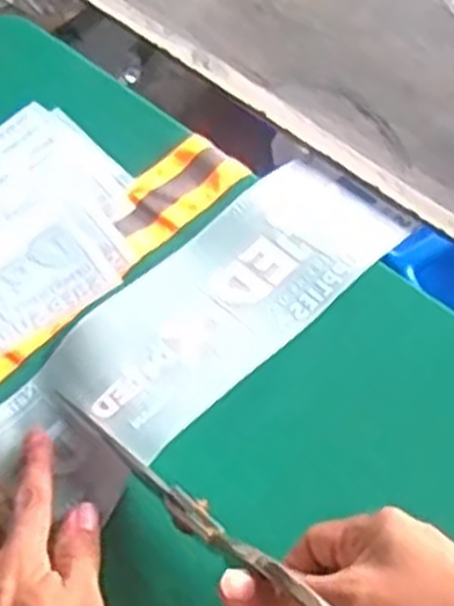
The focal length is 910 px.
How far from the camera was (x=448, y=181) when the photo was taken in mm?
574

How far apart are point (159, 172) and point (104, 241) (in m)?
0.066

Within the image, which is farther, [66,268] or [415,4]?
[415,4]

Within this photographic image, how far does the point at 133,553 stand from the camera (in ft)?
1.564

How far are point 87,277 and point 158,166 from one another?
97 mm

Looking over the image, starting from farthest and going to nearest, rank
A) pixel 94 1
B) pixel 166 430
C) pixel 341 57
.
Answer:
pixel 94 1 → pixel 341 57 → pixel 166 430

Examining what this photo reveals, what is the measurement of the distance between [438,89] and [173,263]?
223 mm

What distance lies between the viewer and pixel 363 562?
14.86 inches

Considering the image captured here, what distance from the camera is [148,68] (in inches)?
29.34

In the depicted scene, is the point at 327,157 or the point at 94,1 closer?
the point at 327,157

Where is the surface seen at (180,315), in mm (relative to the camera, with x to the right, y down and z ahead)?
(-27, 7, 540)

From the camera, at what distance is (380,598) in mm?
360

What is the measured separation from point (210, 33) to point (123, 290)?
23.3cm

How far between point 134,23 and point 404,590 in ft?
1.596

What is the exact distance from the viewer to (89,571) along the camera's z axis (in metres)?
0.456

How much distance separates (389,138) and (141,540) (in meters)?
0.302

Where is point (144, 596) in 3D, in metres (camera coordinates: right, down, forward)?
(-0.040, 0.144, 0.464)

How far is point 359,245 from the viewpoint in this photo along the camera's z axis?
56.3cm

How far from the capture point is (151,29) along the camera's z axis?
2.254 ft

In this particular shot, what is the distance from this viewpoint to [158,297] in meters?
0.550

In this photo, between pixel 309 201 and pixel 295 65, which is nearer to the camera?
pixel 309 201

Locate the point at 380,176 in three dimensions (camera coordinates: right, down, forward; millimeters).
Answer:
(101, -83, 588)

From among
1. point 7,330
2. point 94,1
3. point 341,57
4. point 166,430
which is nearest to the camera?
point 166,430
